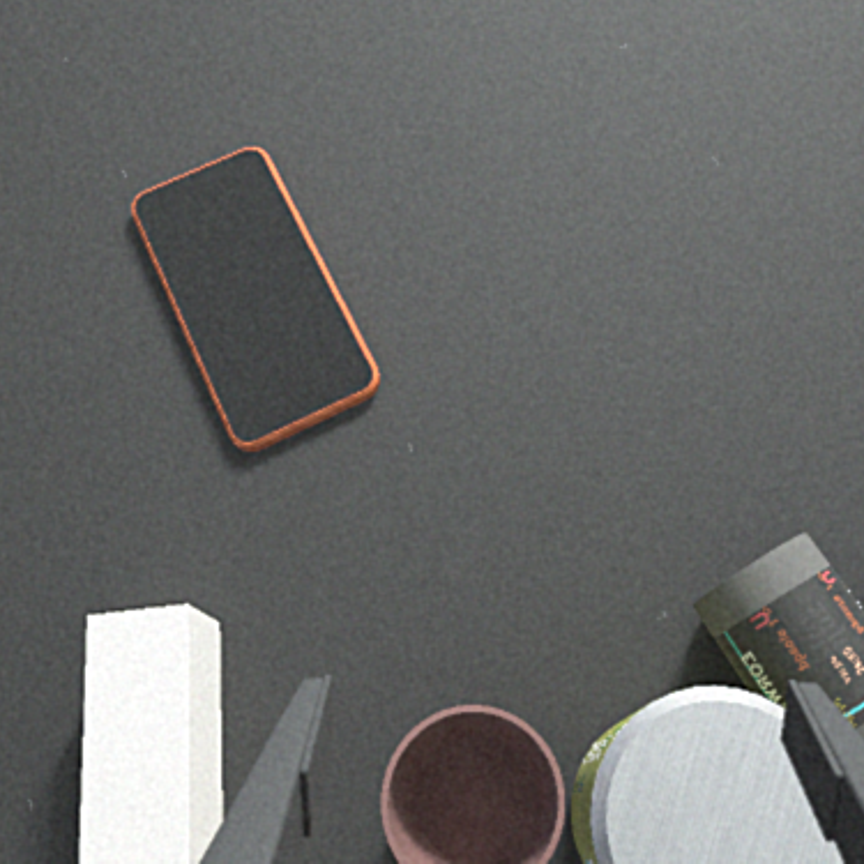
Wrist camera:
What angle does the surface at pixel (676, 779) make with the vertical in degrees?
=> 90°.
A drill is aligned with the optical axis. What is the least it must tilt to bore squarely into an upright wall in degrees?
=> 69°.
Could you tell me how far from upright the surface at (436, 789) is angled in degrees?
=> 90°.
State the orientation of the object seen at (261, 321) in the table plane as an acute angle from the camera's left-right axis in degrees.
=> 64°.
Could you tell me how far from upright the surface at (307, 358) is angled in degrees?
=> 90°.
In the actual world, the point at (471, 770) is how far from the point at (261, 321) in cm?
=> 21.6cm.
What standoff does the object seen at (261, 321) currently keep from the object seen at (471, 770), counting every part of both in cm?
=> 14.2cm.
